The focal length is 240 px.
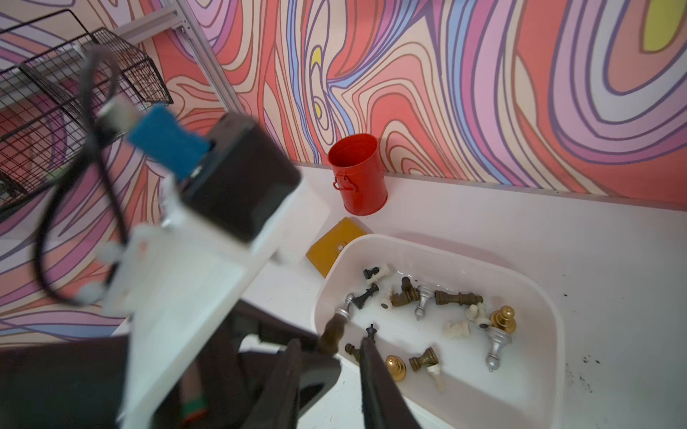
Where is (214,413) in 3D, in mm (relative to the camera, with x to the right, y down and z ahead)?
(-38, 60, 77)

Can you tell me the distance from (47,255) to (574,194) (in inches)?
36.98

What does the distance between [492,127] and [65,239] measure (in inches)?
31.81

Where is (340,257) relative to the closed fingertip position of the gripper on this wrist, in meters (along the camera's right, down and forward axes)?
(0.014, 0.012, 0.274)

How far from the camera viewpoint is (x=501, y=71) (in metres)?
0.344

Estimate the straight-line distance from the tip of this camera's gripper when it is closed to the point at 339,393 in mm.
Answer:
264

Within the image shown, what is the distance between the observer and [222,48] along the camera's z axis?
23.36 inches

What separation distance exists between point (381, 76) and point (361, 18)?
0.295 ft

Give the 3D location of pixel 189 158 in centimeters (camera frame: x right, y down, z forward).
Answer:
(-4.2, -1.5, 7.1)

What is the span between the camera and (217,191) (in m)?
0.071

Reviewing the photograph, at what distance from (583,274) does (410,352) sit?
0.240m

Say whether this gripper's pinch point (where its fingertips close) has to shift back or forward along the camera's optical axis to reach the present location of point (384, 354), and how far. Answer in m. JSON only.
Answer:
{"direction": "forward", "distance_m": 0.220}

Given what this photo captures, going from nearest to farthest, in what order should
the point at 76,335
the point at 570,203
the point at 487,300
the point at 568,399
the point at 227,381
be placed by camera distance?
the point at 227,381
the point at 568,399
the point at 487,300
the point at 570,203
the point at 76,335

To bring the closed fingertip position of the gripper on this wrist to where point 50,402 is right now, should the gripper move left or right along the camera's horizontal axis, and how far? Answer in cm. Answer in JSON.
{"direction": "left", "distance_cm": 8.3}

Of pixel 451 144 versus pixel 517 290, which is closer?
pixel 517 290

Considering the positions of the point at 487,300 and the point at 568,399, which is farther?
the point at 487,300

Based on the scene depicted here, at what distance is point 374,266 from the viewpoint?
40.3cm

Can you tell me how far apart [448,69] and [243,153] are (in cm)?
41.9

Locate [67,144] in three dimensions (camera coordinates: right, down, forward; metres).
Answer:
(-0.475, -0.117, 0.432)

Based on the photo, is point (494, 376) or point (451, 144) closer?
point (494, 376)

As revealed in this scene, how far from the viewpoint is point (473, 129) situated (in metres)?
0.413

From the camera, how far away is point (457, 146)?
0.448m

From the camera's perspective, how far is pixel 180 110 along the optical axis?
59.0 cm

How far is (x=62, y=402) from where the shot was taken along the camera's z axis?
7.1cm

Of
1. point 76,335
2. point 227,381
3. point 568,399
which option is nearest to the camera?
point 227,381

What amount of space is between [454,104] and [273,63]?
39.7 cm

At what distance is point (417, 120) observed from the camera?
45.8cm
